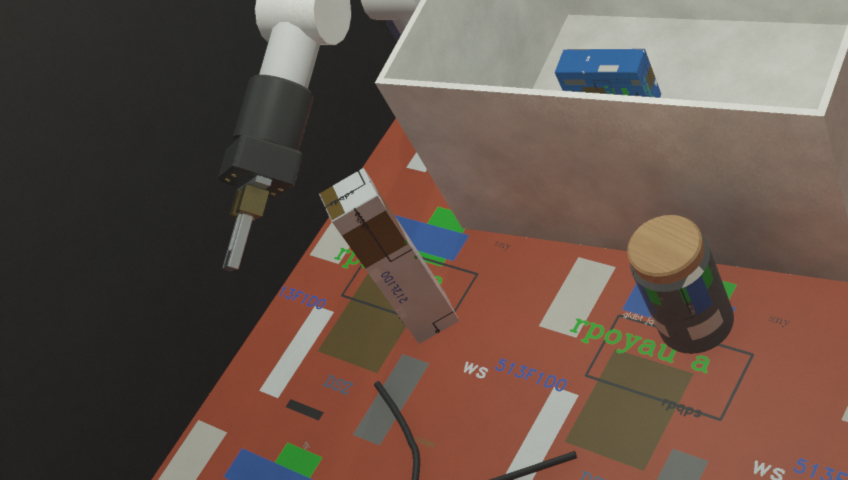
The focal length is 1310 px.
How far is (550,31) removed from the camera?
4.671ft

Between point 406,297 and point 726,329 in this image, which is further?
point 406,297

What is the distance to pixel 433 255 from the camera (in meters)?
1.322

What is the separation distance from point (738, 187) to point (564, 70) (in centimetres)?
28.7

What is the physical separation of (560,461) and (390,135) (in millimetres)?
475

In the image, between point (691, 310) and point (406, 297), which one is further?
point (406, 297)

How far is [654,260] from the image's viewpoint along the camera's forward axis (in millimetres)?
1061

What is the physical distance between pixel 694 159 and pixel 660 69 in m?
0.305

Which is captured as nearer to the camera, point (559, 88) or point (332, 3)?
point (332, 3)

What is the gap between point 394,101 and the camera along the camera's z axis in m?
1.183

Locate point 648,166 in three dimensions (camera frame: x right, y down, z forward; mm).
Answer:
(189, -62, 1103)

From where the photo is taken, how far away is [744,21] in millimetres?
1346

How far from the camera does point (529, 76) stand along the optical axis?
139.7 centimetres

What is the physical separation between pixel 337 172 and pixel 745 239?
81.2cm

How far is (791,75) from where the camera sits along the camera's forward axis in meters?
1.280

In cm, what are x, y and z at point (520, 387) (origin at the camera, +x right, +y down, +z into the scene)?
(8.7, 13.3, 118.7)

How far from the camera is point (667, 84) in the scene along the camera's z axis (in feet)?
4.380
